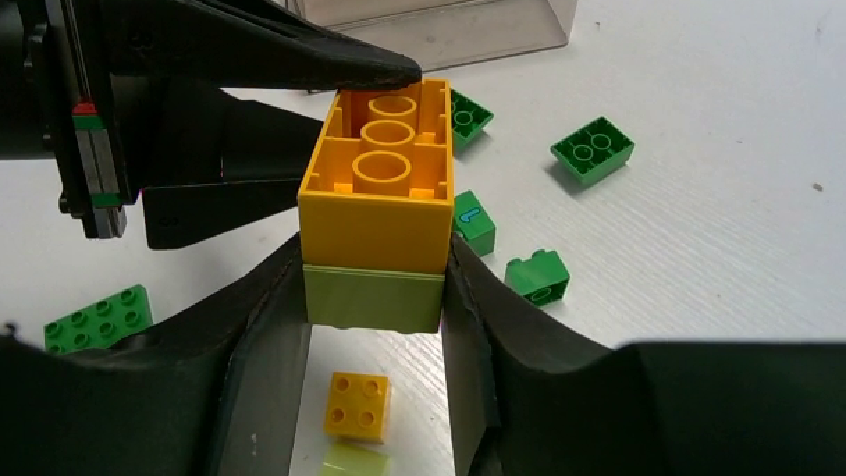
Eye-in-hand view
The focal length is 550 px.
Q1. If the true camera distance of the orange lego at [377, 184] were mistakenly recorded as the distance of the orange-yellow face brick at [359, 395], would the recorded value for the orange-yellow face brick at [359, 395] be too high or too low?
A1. Too low.

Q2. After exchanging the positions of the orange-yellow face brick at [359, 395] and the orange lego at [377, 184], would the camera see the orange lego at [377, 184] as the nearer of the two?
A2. No.

